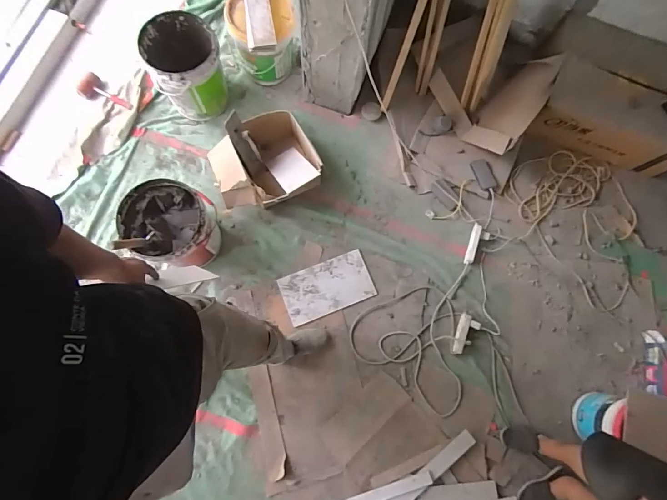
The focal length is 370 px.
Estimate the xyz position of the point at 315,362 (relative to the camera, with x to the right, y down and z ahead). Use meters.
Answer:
(-0.077, 0.482, 1.564)

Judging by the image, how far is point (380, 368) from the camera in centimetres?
161.8

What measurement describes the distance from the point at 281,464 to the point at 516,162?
1.773 metres

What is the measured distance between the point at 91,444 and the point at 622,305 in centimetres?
207.3

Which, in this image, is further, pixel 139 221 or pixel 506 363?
pixel 506 363

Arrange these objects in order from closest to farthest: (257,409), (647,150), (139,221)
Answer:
(139,221), (257,409), (647,150)

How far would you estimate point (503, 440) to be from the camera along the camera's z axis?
154.0cm

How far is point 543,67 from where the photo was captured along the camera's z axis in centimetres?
163.4

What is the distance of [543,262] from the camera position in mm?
1754

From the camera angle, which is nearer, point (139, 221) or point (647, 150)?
point (139, 221)

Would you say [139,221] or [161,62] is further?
[161,62]

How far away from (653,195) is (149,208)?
2370 millimetres

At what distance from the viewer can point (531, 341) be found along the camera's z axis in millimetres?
1671

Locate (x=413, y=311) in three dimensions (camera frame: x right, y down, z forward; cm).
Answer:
(36.1, 28.0, 166.5)

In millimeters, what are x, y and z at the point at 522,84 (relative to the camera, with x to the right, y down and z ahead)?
(881, -772, 1713)

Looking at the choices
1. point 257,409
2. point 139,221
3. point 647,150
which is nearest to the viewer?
point 139,221

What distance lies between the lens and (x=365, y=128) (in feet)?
5.991

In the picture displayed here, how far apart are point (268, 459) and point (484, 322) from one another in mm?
1096

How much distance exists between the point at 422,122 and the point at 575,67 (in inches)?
28.86

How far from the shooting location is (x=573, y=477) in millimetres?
1461

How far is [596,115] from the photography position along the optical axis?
1.704m

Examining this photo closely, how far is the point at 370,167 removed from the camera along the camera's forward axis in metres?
1.778

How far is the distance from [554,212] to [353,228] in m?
1.003
